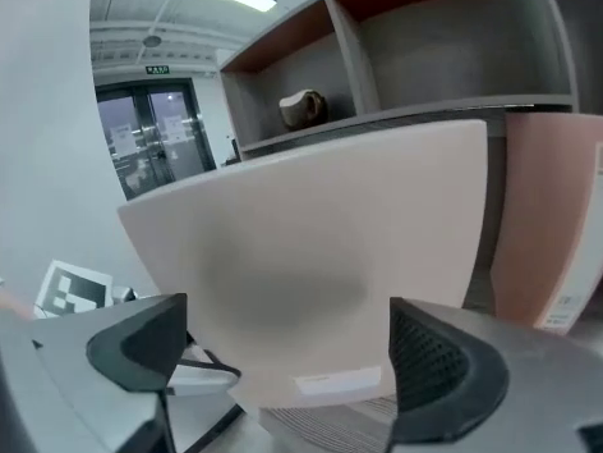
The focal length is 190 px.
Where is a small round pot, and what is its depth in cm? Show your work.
Pixel: (304, 109)
Edge pixels: (298, 92), (308, 127)
Size in the image = √((308 - 298)² + (127 - 92)²) = 36 px
Actual size ≈ 6.9 cm
Distance = focal length · actual size / size in the image = 190 · 6.9 / 36 = 36.4 cm
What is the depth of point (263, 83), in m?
0.508
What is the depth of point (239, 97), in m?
0.470
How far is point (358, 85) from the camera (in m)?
0.255
